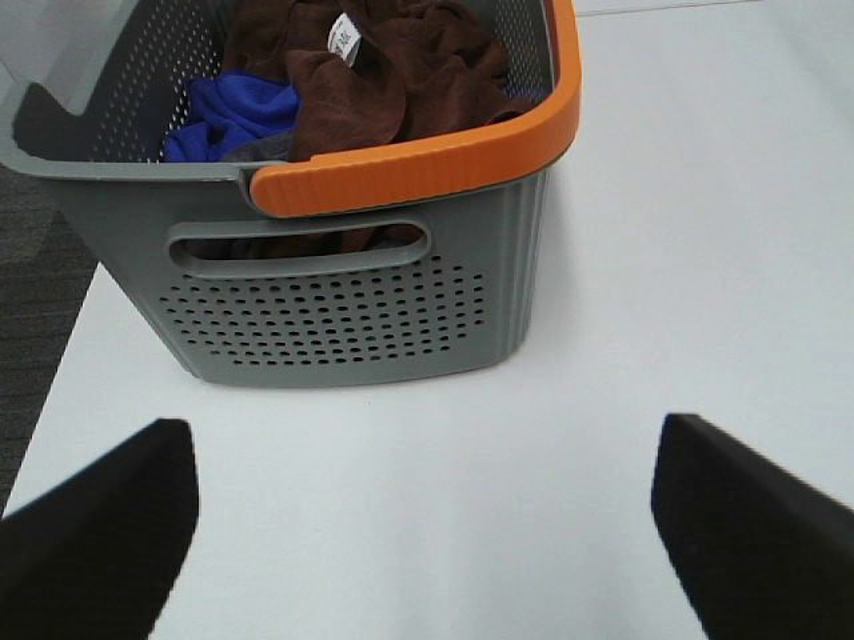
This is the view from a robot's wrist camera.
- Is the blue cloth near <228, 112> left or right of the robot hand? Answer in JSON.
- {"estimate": "left"}
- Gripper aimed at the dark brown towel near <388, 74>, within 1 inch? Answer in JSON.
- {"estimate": false}
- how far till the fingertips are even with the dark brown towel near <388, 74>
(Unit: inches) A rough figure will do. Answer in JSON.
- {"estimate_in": 15}
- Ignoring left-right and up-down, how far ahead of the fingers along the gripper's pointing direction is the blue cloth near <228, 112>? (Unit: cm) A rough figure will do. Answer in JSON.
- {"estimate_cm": 38}
